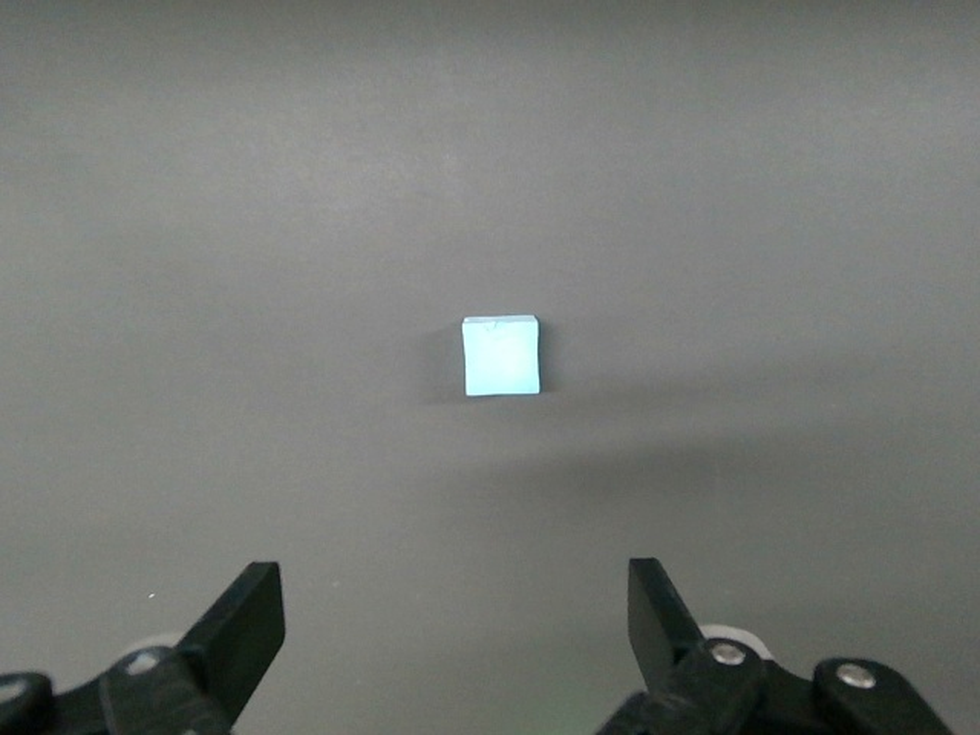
Relative to the jaws, the side-to-side position of the blue block seen at column 498, row 343 is 0.013 meters to the right.
The estimated depth of the blue block seen at column 498, row 343 from the camera is 0.483 meters.
From the hand camera's perspective, the blue block seen at column 498, row 343 is offset from the gripper centerline by 0.059 meters up.
